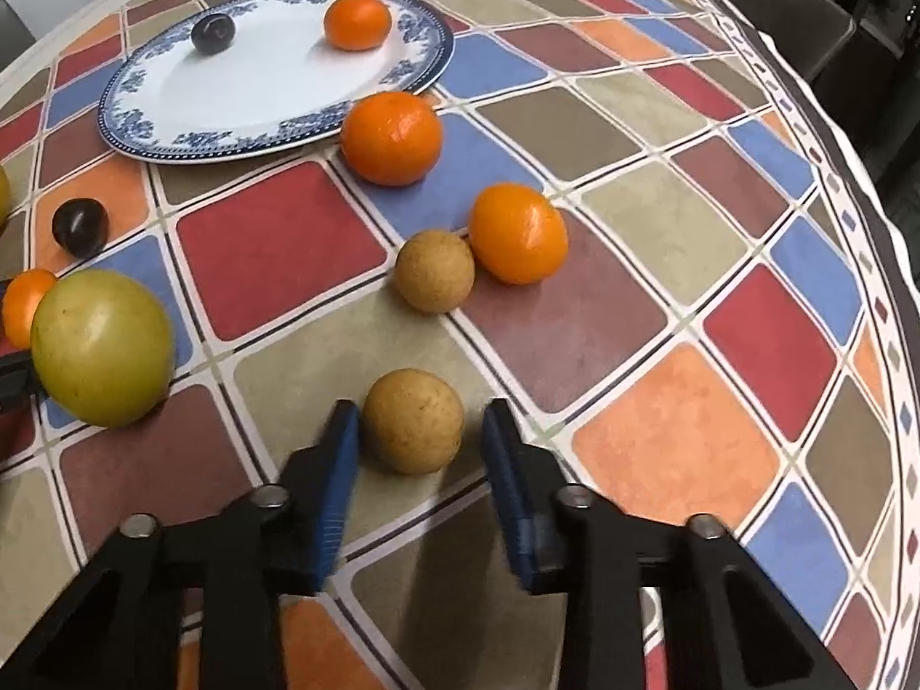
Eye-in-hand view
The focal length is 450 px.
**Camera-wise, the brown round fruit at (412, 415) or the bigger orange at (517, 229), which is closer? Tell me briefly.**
The brown round fruit sits closer.

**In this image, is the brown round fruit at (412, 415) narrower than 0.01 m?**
no

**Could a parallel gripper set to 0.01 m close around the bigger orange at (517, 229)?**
no

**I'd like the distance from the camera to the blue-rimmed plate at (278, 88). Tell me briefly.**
Estimated at 0.214 m.

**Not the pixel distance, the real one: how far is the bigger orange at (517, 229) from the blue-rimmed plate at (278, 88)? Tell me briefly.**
Just about 0.159 m.

